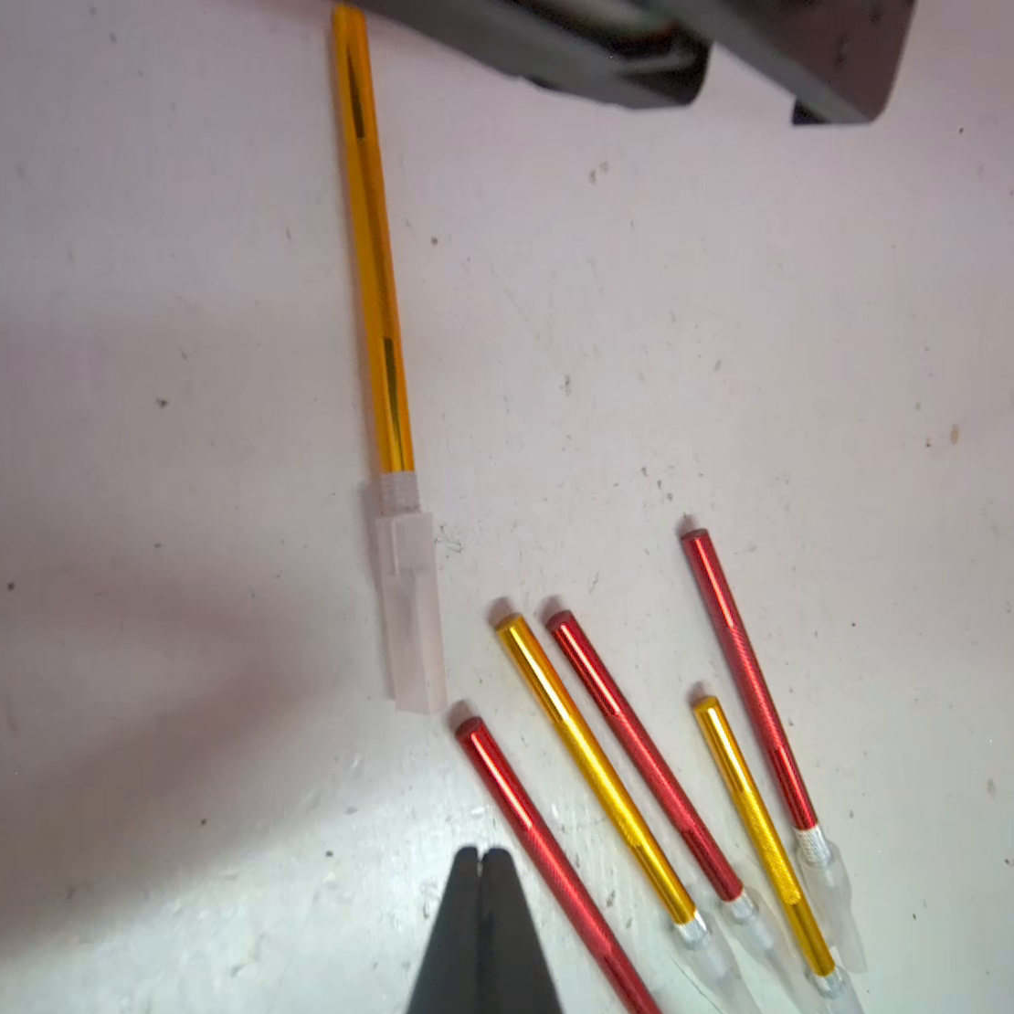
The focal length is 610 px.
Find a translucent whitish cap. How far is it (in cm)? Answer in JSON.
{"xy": [404, 531], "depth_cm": 13.9}
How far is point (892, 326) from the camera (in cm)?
22.7
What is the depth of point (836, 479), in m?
0.210
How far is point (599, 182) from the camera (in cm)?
16.8
